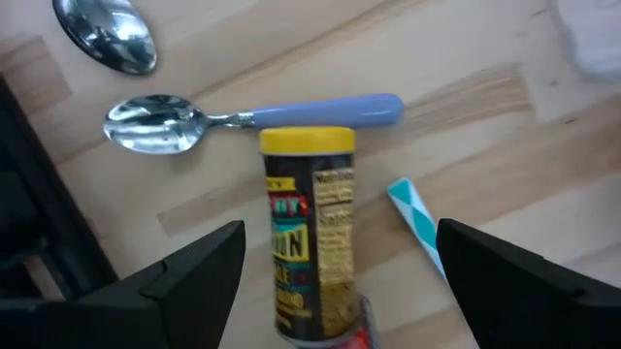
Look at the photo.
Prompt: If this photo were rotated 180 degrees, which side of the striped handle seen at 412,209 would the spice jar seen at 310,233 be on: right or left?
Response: Right.

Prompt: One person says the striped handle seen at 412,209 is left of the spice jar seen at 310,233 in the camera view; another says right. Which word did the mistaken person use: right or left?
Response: Left.

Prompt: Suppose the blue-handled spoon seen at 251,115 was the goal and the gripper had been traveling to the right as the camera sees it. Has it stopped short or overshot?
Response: Overshot.

